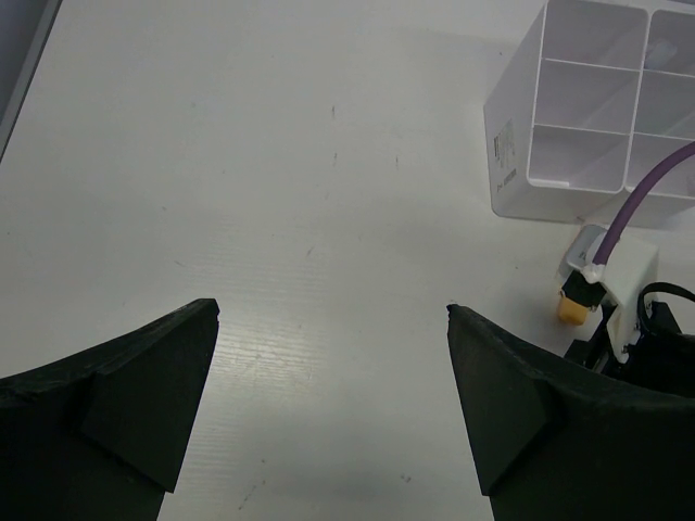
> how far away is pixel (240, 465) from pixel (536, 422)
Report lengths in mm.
Looks like 313 millimeters.
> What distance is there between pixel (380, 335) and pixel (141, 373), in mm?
I'd say 299 millimeters.
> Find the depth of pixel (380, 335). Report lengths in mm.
About 383 millimeters from the camera.
